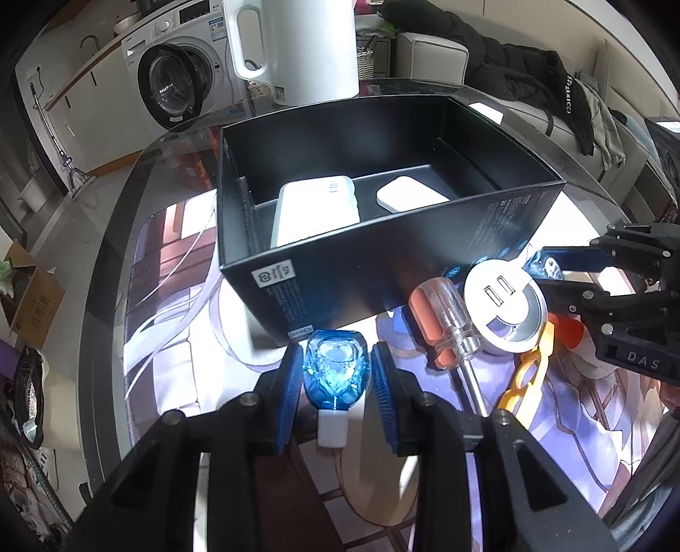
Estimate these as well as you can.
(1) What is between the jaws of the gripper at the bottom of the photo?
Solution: A shiny blue object with a white end
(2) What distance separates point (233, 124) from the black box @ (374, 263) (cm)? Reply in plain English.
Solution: The actual distance between point (233, 124) and the black box @ (374, 263) is close to 12.2 centimetres.
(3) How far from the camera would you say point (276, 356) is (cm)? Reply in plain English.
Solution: Relative to the camera, point (276, 356) sits at a depth of 13.0 centimetres.
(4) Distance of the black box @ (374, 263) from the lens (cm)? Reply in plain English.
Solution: From the viewpoint of this photo, the black box @ (374, 263) is 9.5 centimetres away.
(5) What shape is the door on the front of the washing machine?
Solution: Round
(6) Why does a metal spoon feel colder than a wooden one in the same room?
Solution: Metal conducts heat away from your hand faster than wood does.
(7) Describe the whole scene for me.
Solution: An open black box with white items inside stands on a cluttered table with a patterned surface, next to a white pitcher, a screwdriver and other small things. Black gripper jaws reach in from the bottom and another black gripper comes in from the right. A washing machine and a light-coloured sofa with dark clothing on it are in the background.
